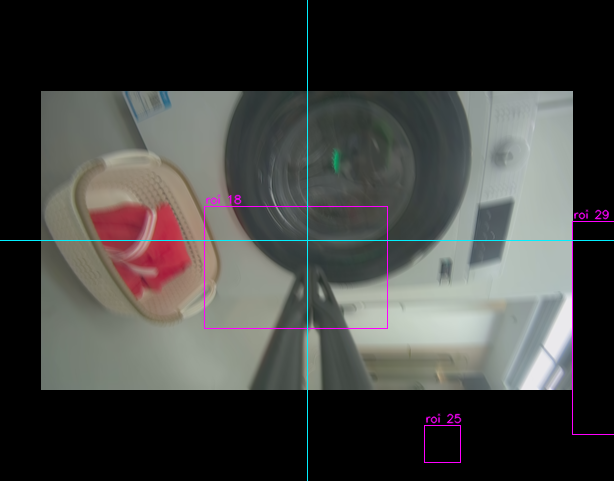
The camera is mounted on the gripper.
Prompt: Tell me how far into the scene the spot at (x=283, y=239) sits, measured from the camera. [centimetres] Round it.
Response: ~48cm.

